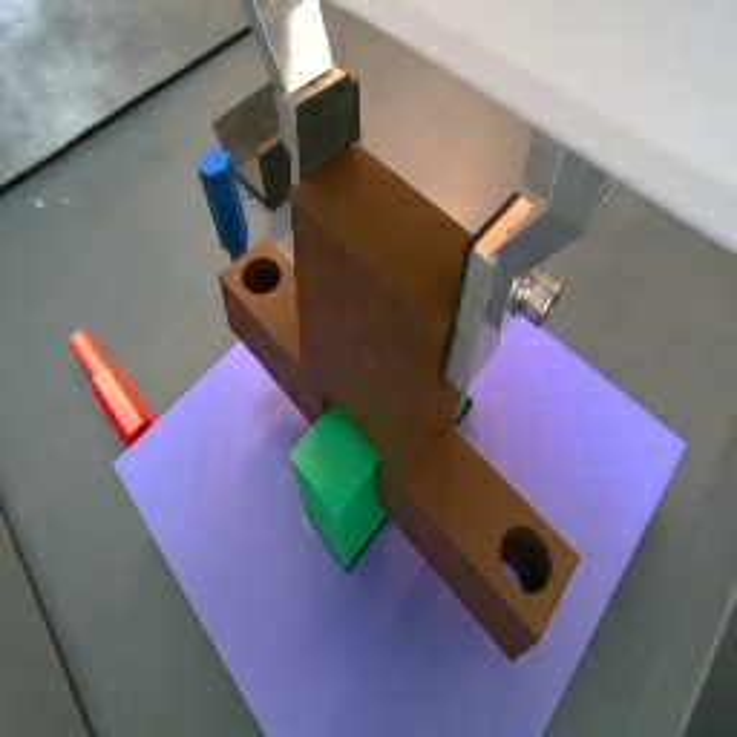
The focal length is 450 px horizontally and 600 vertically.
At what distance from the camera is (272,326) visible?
0.216m

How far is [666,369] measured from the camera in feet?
1.082

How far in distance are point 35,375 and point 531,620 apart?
38.5 centimetres

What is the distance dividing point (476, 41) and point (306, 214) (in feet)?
0.272

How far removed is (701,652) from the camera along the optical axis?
0.250 metres

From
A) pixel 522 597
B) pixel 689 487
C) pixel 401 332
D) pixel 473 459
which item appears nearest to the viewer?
pixel 401 332

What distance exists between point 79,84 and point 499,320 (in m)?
0.560

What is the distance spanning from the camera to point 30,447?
0.331m

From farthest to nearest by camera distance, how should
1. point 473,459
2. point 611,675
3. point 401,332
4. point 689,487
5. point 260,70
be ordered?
point 260,70 → point 689,487 → point 611,675 → point 473,459 → point 401,332

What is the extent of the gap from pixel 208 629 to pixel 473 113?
0.444m

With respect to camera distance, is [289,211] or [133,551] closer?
[133,551]

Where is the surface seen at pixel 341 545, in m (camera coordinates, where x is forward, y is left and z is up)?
(0.209, 0.009, -0.060)

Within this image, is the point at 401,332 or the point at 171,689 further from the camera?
the point at 171,689

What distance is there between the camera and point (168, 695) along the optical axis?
255mm

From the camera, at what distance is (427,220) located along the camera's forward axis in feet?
0.470

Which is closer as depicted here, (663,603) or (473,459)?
(473,459)

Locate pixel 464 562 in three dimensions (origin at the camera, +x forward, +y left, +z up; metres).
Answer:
(0.174, -0.041, -0.055)

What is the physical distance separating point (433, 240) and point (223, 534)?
167 mm

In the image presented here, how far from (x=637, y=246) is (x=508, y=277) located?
0.349 metres

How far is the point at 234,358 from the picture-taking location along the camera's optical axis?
289 millimetres

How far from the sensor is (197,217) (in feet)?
1.419

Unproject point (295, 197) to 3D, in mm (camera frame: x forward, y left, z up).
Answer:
(146, 21, 43)

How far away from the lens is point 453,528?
0.574 feet
